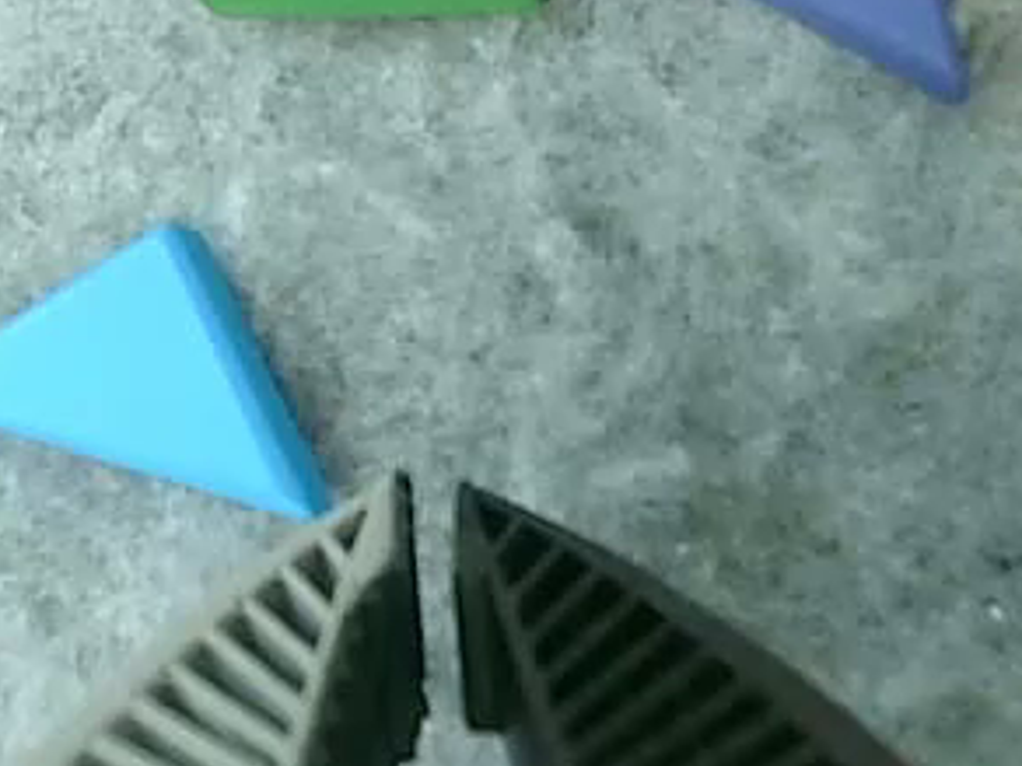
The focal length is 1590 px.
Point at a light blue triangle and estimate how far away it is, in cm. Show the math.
Pixel: (127, 372)
Edges: (111, 463), (183, 225)
Span in the image = sqrt((183 - 111)^2 + (463 - 225)^2) = 249 px
Real span: about 2.6 cm
Distance = focal length * real span / span in the image = 1590 * 2.6 / 249 = 16.6 cm
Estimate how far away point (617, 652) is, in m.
0.11
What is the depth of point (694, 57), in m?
0.17
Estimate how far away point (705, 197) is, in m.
0.16
